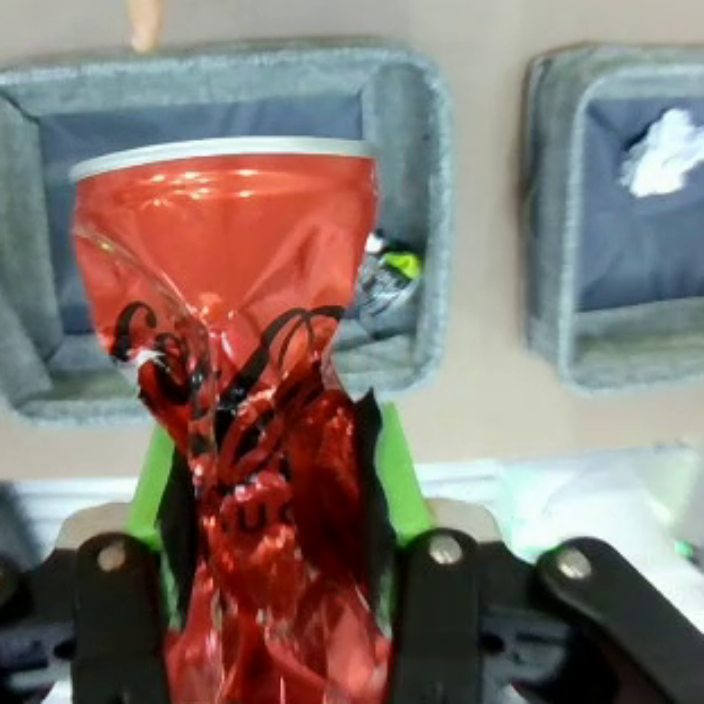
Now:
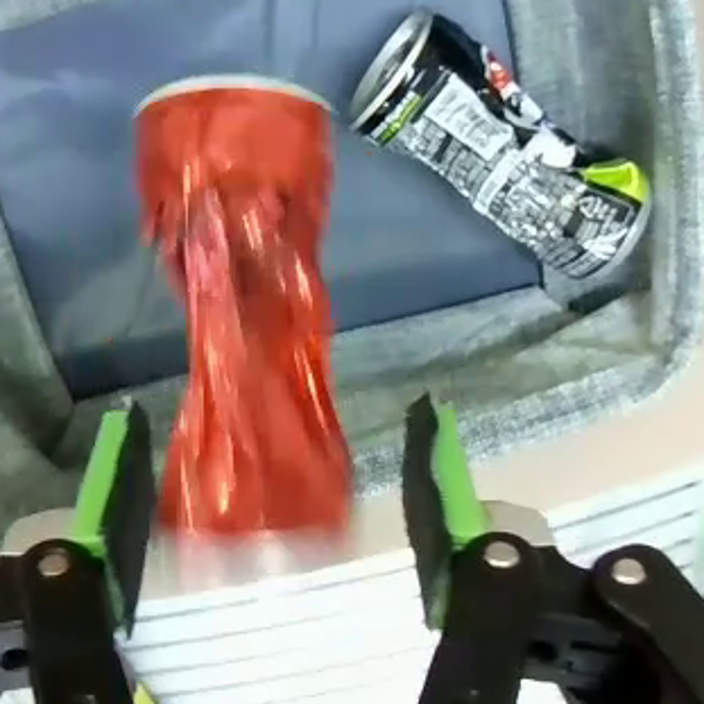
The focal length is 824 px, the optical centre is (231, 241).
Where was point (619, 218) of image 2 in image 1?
[396, 285]
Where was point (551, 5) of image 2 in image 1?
[389, 156]
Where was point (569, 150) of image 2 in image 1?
[379, 242]
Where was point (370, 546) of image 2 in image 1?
hidden
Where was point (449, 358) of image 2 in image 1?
hidden
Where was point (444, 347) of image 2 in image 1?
hidden
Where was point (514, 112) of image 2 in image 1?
hidden
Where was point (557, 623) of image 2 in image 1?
on the gripper
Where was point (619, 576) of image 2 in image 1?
on the gripper
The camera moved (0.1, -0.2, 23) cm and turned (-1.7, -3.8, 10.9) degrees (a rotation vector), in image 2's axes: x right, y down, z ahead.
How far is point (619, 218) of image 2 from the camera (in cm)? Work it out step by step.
In image 1: (396, 285)
Lens distortion: too large to triangulate
Depth by eye ≈ 27.3 cm
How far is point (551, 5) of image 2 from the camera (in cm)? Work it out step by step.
In image 1: (389, 156)
Lens distortion: too large to triangulate
Depth by eye ≈ 29.5 cm
